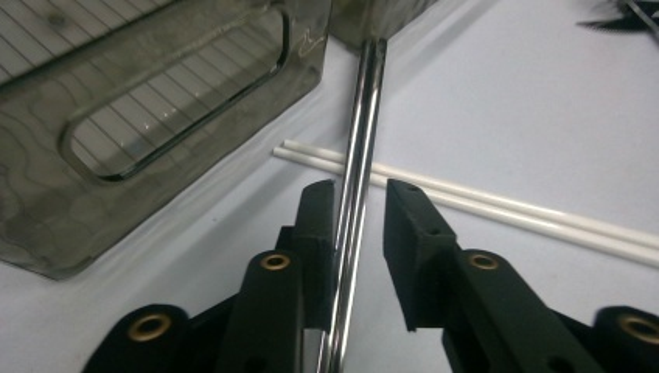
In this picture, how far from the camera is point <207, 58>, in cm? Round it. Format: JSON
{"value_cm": 18}

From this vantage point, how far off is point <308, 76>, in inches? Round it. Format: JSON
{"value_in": 7}

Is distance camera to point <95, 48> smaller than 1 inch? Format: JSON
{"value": false}

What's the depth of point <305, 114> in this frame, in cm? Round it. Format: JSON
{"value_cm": 17}

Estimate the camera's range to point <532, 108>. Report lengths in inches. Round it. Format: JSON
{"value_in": 8}

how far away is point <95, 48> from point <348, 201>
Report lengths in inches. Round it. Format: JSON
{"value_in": 4}

